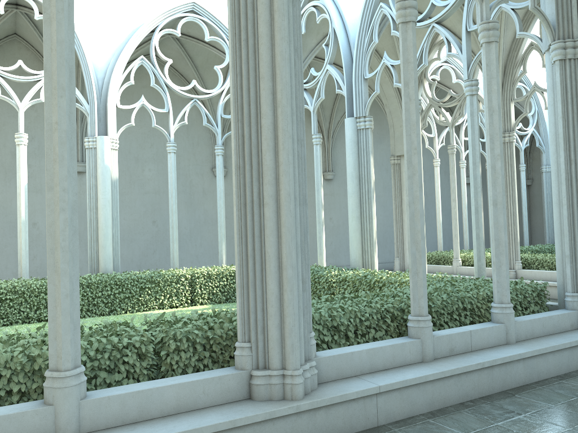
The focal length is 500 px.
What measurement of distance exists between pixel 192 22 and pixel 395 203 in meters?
8.19

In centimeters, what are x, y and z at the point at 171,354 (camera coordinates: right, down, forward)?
(-98, 116, 418)

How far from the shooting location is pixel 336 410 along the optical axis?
410cm

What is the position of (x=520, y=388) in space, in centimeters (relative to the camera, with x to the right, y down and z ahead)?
(239, 178, 517)

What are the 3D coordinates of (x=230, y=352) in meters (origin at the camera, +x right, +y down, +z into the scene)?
(-0.52, 1.22, 4.46)

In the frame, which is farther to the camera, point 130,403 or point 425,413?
point 425,413

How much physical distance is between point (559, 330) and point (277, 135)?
4.45 metres

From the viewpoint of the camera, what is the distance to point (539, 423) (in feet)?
13.9

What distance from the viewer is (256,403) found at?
393 cm

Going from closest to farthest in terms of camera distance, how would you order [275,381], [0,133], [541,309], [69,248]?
1. [69,248]
2. [275,381]
3. [541,309]
4. [0,133]

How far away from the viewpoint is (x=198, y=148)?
17.3 metres

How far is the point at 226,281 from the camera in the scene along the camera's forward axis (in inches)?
474

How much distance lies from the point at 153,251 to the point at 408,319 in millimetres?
12607

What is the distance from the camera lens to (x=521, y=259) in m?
13.0

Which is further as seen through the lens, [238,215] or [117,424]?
[238,215]

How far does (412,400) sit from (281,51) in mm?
3264

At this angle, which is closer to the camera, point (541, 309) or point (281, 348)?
point (281, 348)

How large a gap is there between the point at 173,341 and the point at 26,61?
45.3 ft

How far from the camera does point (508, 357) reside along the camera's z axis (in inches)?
201

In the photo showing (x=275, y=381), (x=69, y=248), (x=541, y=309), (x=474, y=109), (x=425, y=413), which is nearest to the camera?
(x=69, y=248)

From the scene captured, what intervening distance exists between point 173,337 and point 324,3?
9.54 meters

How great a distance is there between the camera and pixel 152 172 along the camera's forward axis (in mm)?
16463

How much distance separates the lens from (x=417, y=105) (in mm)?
5129
